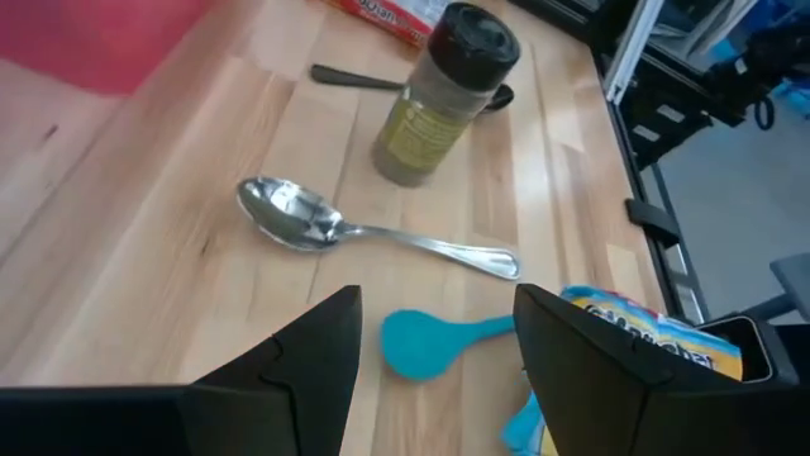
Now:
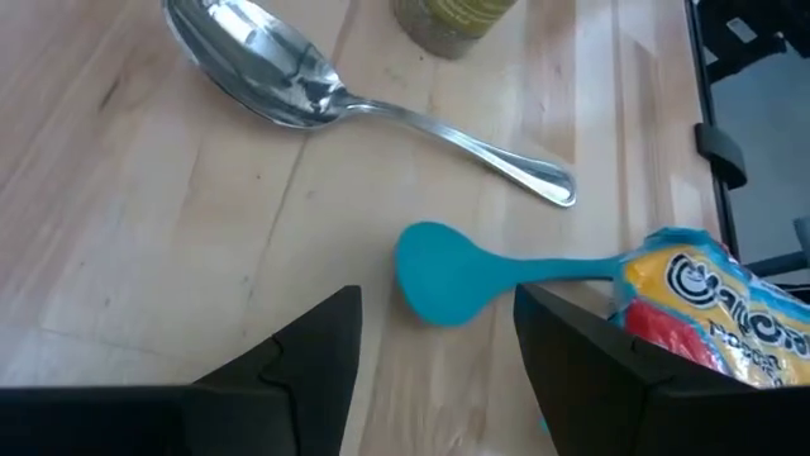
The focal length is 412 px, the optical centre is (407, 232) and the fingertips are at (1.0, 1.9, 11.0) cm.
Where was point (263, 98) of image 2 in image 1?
[293, 237]
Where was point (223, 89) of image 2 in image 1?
[269, 234]
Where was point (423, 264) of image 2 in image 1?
[401, 339]
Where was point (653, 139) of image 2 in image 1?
[587, 217]
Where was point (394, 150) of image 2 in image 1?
[378, 257]
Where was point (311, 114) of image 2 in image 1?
[323, 241]
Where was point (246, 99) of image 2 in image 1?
[283, 239]
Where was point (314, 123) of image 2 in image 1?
[324, 246]
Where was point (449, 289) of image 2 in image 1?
[423, 350]
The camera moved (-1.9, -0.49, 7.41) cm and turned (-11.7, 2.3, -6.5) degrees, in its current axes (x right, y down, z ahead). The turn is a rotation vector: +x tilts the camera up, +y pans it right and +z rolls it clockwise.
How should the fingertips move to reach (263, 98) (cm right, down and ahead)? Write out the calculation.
In image 1: (293, 237)
Lens distortion: small
Corrected for the turn = (293, 237) rotated by (11.7, -2.3, 6.5) degrees = (277, 137)
Parallax in y = 137 - 98 = 39 px
Pixels from centre = 137 - 232 = -95 px
Depth = (focal length · move down - pixels from centre · move ahead) / parallax = (412 · (-0.49) - (-95) · 7.41) / 39 = (-201.88 - (-703.95)) / 39 = 502.07 / 39 = 12.9 cm
Right of the camera = (x - centre x) · depth / focal length = (263 - 407) · 12.9 / 412 = -4.5 cm
Down from the camera = (y - centre y) · depth / focal length = (98 - 232) · 12.9 / 412 = -4.2 cm
From the fingertips = (right, down, depth) - fingertips = (-4.5, -4.2, 12.9) - (1.0, 1.9, 11.0) = (-5.5, -6.1, 1.9) cm
If I closed now, would that point be between the fingertips? no
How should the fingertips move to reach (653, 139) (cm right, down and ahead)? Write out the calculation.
In image 1: (587, 217)
Lens distortion: small
Corrected for the turn = (587, 217) rotated by (11.7, -2.3, 6.5) degrees = (577, 152)
Parallax in x = 577 - 653 = -76 px
Pixels from centre = 577 - 407 = 170 px
Depth = (focal length · move right - pixels from centre · move ahead) / parallax = (412 · (-1.9) - 170 · 7.41) / (-76) = (-782.8 - 1259.7) / (-76) = -2042.5 / (-76) = 26.9 cm
Right of the camera ≈ 16.3 cm
Down from the camera ≈ -6.1 cm
From the fingertips = (right, down, depth) - fingertips = (16.3, -6.1, 26.9) - (1.0, 1.9, 11.0) = (15.3, -8.0, 15.9) cm
If I closed now, would that point be between the fingertips? no
